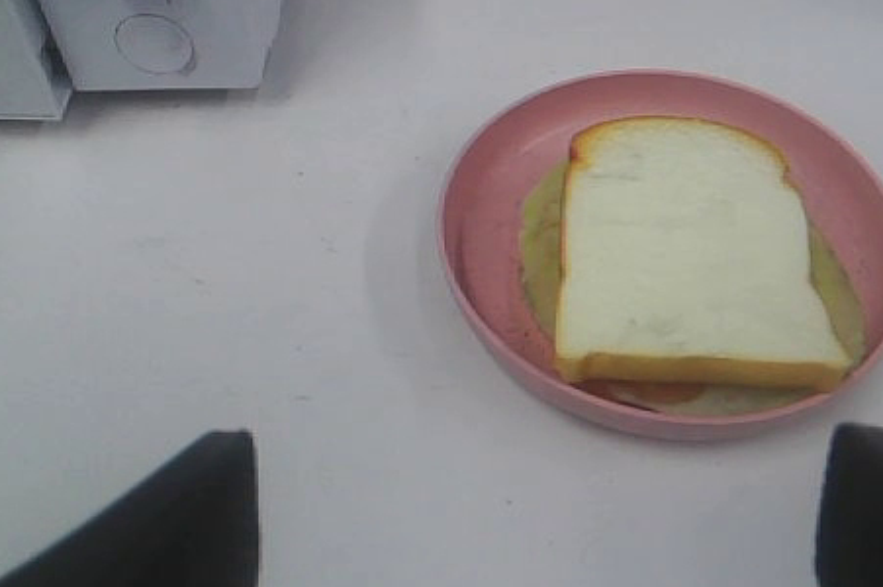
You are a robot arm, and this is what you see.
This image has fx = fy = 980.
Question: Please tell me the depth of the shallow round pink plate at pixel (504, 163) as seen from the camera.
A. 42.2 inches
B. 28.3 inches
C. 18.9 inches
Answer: C. 18.9 inches

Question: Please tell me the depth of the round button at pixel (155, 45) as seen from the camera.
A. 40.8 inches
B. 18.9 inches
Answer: B. 18.9 inches

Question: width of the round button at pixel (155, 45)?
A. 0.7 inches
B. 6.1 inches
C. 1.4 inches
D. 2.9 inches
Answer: C. 1.4 inches

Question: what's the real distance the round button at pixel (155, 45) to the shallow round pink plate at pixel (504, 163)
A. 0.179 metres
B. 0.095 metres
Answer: A. 0.179 metres

